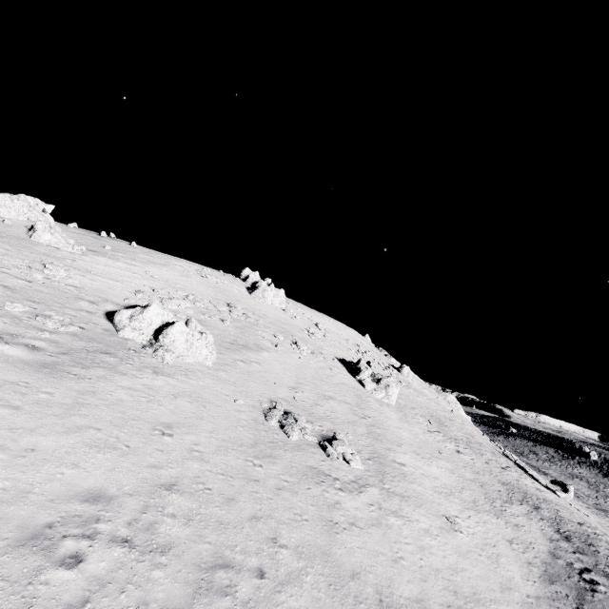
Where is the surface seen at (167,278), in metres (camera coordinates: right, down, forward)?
(-16.35, -3.13, 36.47)

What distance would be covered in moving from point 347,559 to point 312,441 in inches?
290

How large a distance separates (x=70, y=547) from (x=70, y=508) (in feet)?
4.00

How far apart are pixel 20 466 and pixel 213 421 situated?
26.1 ft

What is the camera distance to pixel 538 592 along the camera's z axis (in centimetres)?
1520

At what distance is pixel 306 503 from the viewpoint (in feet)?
44.2

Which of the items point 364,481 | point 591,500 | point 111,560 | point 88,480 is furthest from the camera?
point 591,500

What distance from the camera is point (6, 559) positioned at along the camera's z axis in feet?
22.8

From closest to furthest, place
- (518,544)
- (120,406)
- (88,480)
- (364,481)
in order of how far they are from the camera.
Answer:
1. (88,480)
2. (120,406)
3. (364,481)
4. (518,544)

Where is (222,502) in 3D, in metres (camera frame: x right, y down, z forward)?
(-3.06, 7.39, 11.34)

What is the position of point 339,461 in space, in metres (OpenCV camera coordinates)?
(2.09, 9.41, 18.31)

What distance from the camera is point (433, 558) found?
46.5 ft

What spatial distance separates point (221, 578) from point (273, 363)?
19766mm

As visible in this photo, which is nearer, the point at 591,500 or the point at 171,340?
the point at 171,340

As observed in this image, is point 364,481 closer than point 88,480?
No

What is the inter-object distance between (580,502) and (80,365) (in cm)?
7124

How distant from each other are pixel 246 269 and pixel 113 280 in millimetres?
26034

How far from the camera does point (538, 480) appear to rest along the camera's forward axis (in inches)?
1319

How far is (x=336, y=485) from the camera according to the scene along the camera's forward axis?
1583cm

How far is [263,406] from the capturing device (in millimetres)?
20016

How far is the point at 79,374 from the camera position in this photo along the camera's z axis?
1459 centimetres

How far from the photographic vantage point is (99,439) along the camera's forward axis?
11492 millimetres

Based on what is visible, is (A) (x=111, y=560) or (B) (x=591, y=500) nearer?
(A) (x=111, y=560)
